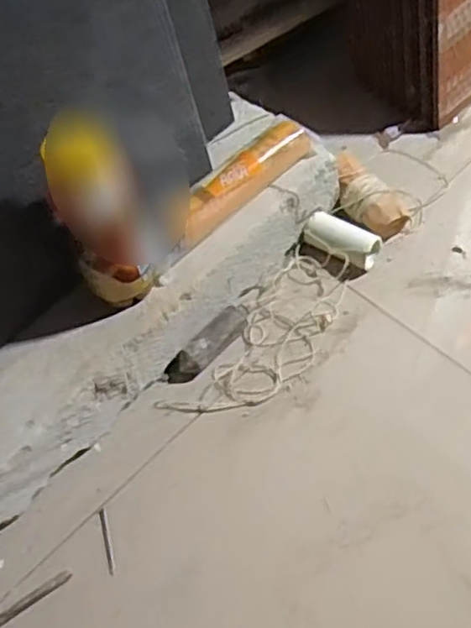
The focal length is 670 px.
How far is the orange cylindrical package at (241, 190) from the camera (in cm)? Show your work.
Edges: (180, 241), (310, 137)
Actual size ≈ 14.1 cm
Apparent size = sqrt((310 - 180)^2 + (241 - 137)^2) = 166 px
Distance from the camera = focal length * actual size / apparent size = 670 * 14.1 / 166 = 56.9 cm
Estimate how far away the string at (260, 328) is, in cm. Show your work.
Edges: (182, 412), (349, 265)
Actual size ≈ 19.4 cm
Apparent size = sqrt((349 - 182)^2 + (412 - 265)^2) = 222 px
Distance from the camera = focal length * actual size / apparent size = 670 * 19.4 / 222 = 58.5 cm
